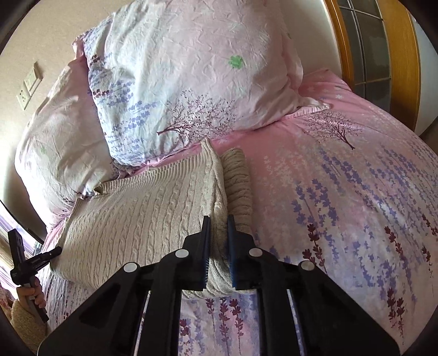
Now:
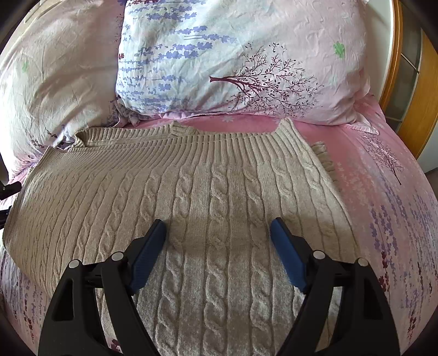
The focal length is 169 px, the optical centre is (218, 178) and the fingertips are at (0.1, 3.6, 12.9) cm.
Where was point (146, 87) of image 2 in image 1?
[126, 150]
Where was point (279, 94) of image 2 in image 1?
[204, 124]
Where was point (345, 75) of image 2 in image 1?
[251, 79]
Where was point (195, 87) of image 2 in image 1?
[152, 141]
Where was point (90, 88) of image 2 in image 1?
[94, 157]
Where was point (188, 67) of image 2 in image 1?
[142, 131]
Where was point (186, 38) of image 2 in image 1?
[134, 112]
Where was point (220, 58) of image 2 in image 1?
[156, 118]
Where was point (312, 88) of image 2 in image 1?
[225, 107]
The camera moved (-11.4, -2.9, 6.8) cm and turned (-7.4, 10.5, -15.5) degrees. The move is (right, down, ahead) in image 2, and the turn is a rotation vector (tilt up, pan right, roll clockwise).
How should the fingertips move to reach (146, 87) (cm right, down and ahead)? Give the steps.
Same point in image 1: (126, 150)
Lens distortion: too large to triangulate
Estimated depth ≈ 17.9 cm
Right of the camera ≈ -9.2 cm
Down from the camera ≈ -11.5 cm
From the fingertips = (right, down, depth) − fingertips = (-9.2, -11.5, 17.9) − (0.1, 3.6, 12.9) = (-9.3, -15.1, 5.0) cm
Between the fingers? no
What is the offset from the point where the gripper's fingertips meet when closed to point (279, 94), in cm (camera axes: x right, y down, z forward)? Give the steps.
Same point in image 1: (204, 124)
Lens distortion: too large to triangulate
Estimated depth ≈ 17.5 cm
Right of the camera ≈ 7.3 cm
Down from the camera ≈ -10.0 cm
From the fingertips = (right, down, depth) − fingertips = (7.3, -10.0, 17.5) − (0.1, 3.6, 12.9) = (7.2, -13.6, 4.6) cm
Between the fingers? no
